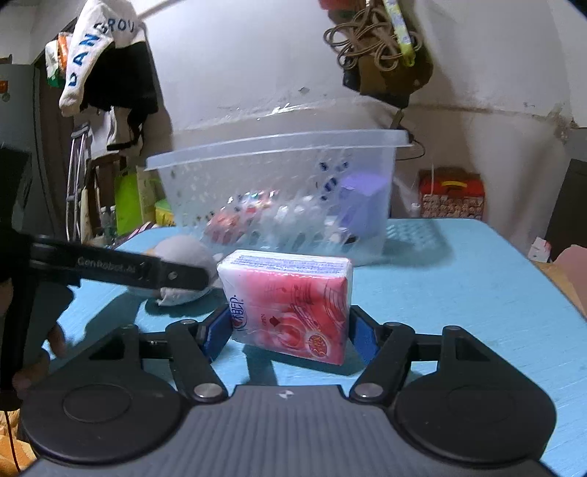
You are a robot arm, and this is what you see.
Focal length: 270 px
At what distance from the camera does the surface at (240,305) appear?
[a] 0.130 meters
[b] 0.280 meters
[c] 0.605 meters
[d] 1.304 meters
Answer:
[a] 0.130 meters
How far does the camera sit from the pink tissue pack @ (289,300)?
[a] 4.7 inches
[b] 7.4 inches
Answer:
[a] 4.7 inches
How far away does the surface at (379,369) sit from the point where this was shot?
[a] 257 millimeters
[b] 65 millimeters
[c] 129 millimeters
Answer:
[b] 65 millimeters
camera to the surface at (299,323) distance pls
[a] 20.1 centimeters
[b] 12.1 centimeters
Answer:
[b] 12.1 centimeters
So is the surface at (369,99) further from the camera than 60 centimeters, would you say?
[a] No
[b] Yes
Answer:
[b] Yes
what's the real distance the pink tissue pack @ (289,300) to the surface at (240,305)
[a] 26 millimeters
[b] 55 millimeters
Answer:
[a] 26 millimeters
